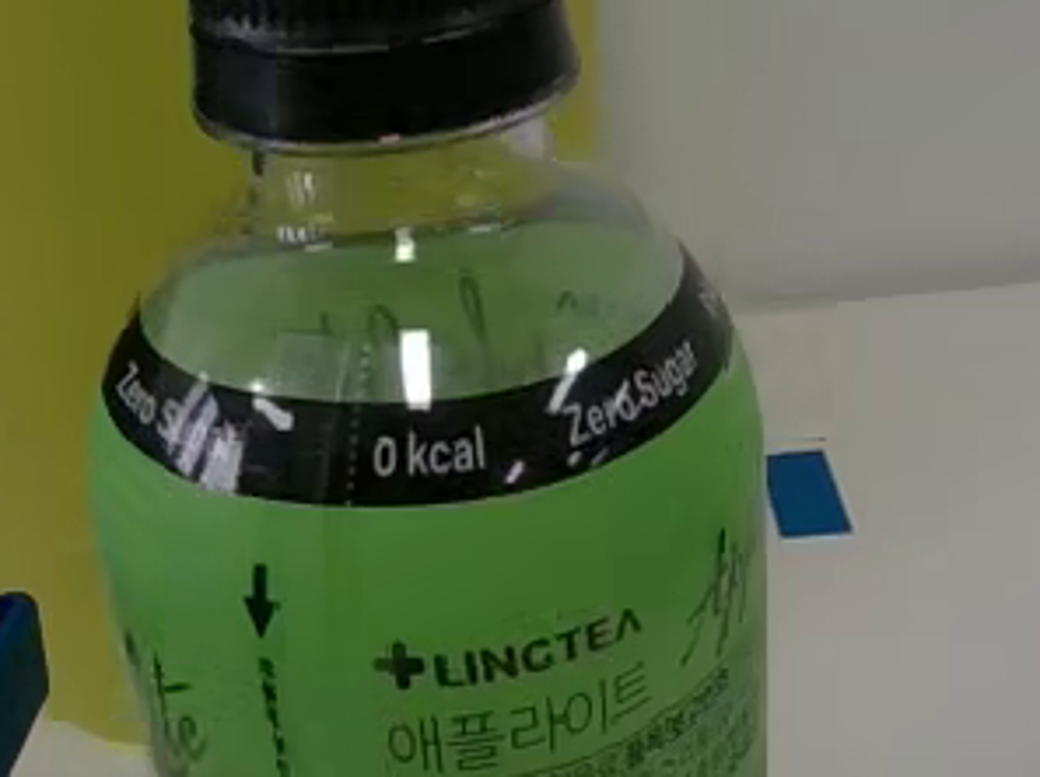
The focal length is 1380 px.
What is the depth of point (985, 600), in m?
0.33
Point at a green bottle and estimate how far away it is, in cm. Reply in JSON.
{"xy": [432, 547], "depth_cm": 10.2}
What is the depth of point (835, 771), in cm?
28.3
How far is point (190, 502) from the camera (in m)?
0.11
